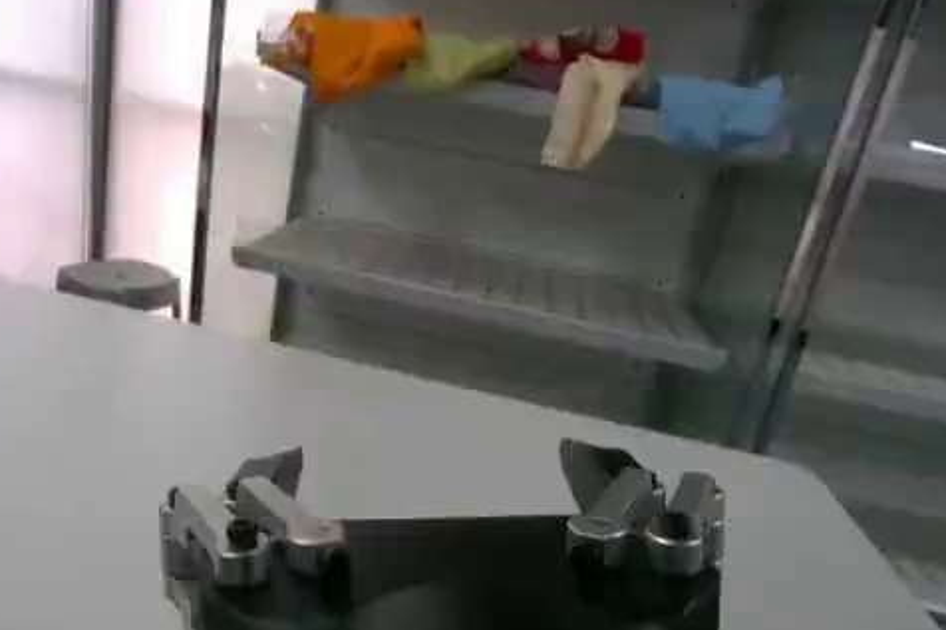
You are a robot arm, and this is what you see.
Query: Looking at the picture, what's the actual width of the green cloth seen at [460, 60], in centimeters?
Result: 8 centimeters
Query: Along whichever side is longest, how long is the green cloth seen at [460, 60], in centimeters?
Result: 17 centimeters
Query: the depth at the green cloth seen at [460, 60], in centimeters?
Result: 103 centimeters
